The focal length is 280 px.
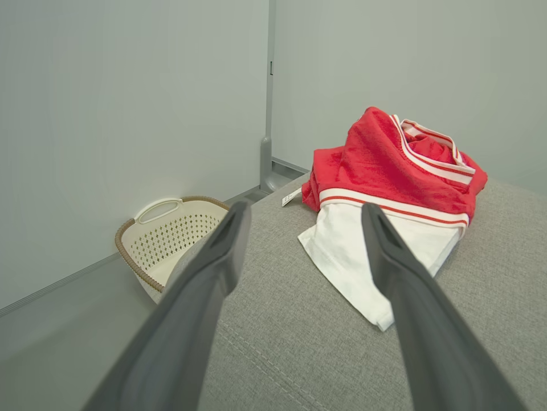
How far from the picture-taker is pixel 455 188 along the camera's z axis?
260 millimetres

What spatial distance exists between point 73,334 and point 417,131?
68.1cm

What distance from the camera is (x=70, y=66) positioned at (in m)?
0.444

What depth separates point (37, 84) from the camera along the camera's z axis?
0.425 meters

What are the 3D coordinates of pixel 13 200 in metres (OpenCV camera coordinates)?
(-0.416, -0.009, 0.465)

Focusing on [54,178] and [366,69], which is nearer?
[54,178]

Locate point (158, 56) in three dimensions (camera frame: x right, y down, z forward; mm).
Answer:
(-218, -282, 533)

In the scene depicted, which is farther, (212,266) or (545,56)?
(545,56)

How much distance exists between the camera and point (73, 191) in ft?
1.728

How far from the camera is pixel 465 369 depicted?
5.0 cm

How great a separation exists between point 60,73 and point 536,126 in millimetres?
971

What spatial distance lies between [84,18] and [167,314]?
0.548 metres

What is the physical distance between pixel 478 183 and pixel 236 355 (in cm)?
29.1

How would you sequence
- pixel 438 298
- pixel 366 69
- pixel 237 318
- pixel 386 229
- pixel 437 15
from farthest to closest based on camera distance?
pixel 366 69, pixel 437 15, pixel 237 318, pixel 386 229, pixel 438 298

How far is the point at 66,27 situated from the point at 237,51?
338 mm

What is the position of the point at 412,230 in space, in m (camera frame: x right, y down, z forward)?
(0.133, 0.024, 0.257)

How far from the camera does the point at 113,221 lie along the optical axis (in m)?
0.607

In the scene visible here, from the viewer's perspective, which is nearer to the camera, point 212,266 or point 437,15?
point 212,266

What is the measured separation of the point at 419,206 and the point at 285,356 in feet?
0.600

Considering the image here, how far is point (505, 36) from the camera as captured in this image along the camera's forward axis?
1.845ft

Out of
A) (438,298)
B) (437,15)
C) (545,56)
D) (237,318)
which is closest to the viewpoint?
(438,298)

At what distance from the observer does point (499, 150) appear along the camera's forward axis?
2.179 ft

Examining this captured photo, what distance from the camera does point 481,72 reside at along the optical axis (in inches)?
24.44
